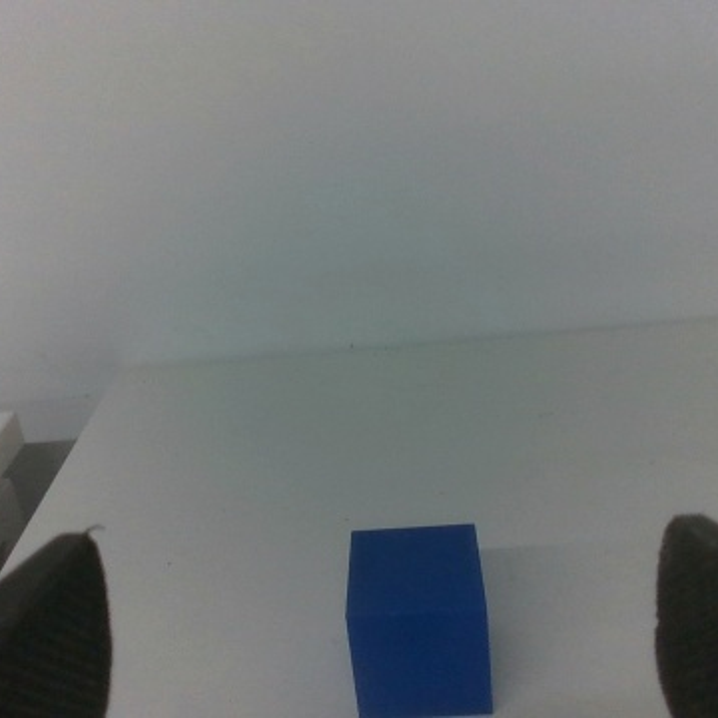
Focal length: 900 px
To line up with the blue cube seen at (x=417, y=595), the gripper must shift right.
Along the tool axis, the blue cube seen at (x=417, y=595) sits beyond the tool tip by 16.4 cm.
